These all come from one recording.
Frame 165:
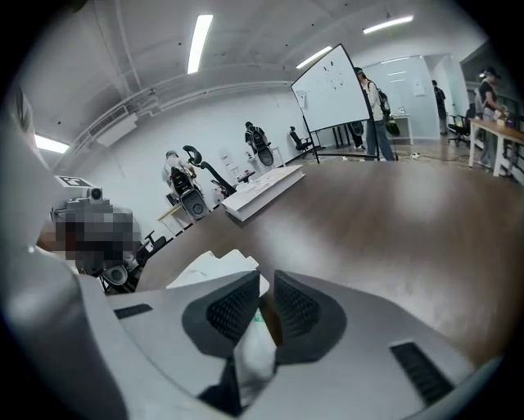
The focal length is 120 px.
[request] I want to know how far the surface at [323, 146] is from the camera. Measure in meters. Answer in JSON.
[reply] {"estimate_m": 4.54}
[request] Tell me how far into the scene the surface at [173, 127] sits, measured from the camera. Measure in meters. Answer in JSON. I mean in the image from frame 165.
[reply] {"estimate_m": 2.39}
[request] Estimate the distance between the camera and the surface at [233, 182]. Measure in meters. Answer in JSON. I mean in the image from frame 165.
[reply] {"estimate_m": 3.37}
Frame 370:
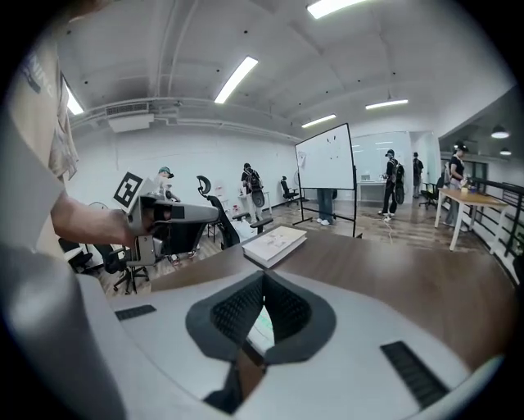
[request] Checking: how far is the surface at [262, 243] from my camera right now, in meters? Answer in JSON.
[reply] {"estimate_m": 0.55}
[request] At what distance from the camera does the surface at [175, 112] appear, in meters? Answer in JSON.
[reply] {"estimate_m": 2.09}
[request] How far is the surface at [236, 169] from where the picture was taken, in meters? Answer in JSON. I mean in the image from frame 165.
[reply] {"estimate_m": 3.31}
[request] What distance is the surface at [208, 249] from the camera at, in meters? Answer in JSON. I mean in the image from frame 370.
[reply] {"estimate_m": 2.24}
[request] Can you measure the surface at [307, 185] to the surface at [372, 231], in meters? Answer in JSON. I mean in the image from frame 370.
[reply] {"estimate_m": 1.53}
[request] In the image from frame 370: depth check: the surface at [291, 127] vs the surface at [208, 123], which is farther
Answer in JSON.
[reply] {"estimate": "surface at [291, 127]"}
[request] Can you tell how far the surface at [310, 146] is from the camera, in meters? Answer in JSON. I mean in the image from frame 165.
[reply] {"estimate_m": 4.46}
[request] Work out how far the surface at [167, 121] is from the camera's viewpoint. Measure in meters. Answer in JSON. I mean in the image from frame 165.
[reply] {"estimate_m": 2.26}
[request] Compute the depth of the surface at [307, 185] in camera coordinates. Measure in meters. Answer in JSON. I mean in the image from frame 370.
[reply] {"estimate_m": 2.34}
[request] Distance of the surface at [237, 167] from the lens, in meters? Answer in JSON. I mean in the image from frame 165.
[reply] {"estimate_m": 3.37}
